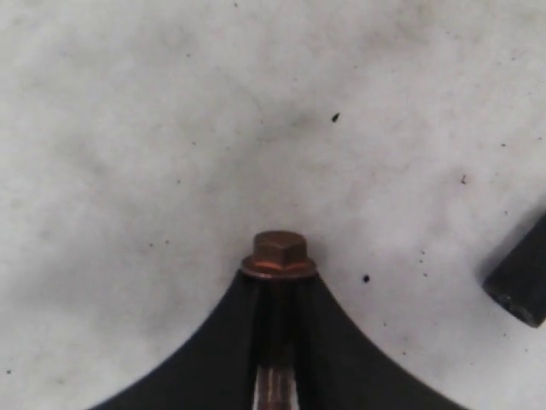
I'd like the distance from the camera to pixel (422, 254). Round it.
The camera is 0.12 m from pixel (422, 254).

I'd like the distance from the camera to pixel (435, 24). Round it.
The camera is 0.12 m from pixel (435, 24).

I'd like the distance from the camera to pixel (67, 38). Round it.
The camera is 0.11 m from pixel (67, 38).

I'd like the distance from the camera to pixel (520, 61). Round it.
The camera is 0.12 m from pixel (520, 61).

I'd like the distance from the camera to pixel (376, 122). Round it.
The camera is 0.12 m from pixel (376, 122).

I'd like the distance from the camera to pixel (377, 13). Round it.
The camera is 0.12 m from pixel (377, 13).

